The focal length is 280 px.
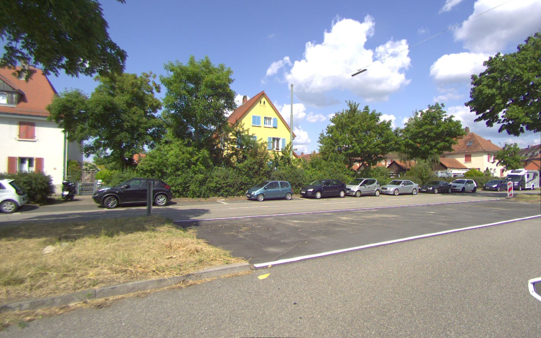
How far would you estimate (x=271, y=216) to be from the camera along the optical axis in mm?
9880

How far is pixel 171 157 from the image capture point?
1869cm

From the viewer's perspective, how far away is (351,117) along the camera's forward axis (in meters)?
27.0

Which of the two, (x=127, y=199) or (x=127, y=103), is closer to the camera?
(x=127, y=199)

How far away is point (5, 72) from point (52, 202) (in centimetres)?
1283

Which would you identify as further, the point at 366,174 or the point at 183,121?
the point at 366,174

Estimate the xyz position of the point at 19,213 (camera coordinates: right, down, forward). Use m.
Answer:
(-11.09, 1.78, 12.17)

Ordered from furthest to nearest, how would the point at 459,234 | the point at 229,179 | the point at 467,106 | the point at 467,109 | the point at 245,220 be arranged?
the point at 467,109 → the point at 467,106 → the point at 229,179 → the point at 245,220 → the point at 459,234

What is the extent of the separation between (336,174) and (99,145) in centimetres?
1930

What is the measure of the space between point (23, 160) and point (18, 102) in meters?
4.69

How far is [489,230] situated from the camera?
7.22 meters

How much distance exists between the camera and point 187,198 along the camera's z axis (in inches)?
741

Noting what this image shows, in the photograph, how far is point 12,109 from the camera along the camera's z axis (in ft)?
73.2

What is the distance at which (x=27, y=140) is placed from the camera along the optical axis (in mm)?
22941

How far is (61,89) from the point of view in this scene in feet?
54.7

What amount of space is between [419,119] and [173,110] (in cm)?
2882

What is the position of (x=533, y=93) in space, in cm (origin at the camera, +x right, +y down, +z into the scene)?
(1900, -543, 2022)

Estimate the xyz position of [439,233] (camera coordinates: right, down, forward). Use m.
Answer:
(4.00, 1.45, 6.67)

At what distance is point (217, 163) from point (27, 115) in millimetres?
16274

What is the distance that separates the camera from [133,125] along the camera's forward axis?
717 inches

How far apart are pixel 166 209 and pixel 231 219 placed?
4426 millimetres

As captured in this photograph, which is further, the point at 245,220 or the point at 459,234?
the point at 245,220

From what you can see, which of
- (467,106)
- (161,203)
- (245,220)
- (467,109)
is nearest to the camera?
(245,220)
